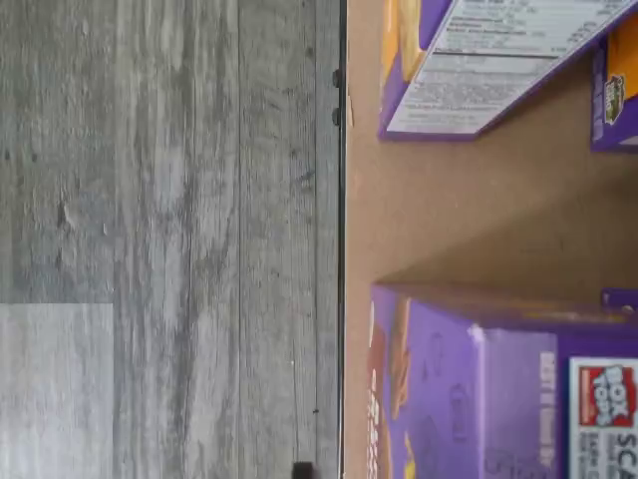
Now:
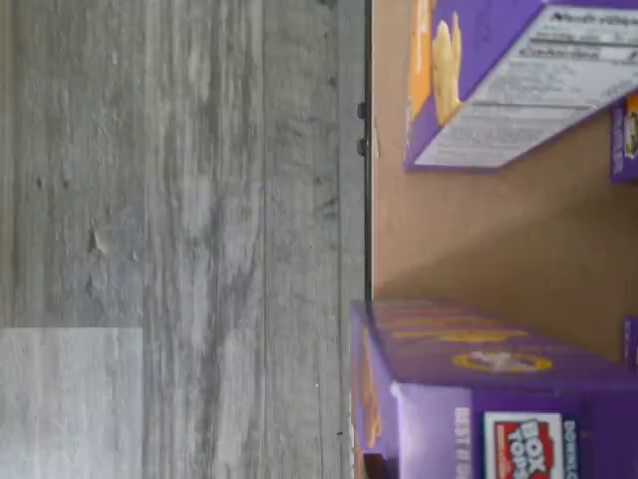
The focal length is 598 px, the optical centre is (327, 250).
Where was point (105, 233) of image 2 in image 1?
[74, 207]
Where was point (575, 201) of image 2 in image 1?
[553, 171]
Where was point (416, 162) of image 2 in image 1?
[388, 128]
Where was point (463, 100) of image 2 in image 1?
[423, 48]
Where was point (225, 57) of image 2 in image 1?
[199, 25]
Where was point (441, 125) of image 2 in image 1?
[406, 81]
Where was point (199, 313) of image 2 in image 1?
[172, 289]
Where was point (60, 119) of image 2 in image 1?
[28, 89]
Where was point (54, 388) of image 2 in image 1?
[23, 365]
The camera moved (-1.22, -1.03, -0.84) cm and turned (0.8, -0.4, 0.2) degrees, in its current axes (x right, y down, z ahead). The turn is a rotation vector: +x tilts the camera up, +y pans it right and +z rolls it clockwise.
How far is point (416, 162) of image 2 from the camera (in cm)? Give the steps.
In image 1: (388, 128)
Lens distortion: small
With the camera's turn undone = (388, 128) rotated by (-0.8, 0.4, -0.2) degrees = (392, 136)
Shift in y = 136 - 162 = -26 px
Pixels from centre = 136 - 250 = -114 px
Depth = (focal length * move down - pixels from centre * move ahead) / shift = (598 * (-1.03) - (-114) * (-0.84)) / (-26) = (-615.94 - 95.76) / (-26) = -711.7 / (-26) = 27.4 cm
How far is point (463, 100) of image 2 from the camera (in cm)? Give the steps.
In image 1: (423, 48)
Lens distortion: small
With the camera's turn undone = (423, 48) rotated by (-0.8, 0.4, -0.2) degrees = (426, 57)
Shift in y = 57 - 100 = -43 px
Pixels from centre = 57 - 250 = -193 px
Depth = (focal length * move down - pixels from centre * move ahead) / shift = (598 * (-1.03) - (-193) * (-0.84)) / (-43) = (-615.94 - 162.12) / (-43) = -778.06 / (-43) = 18.1 cm
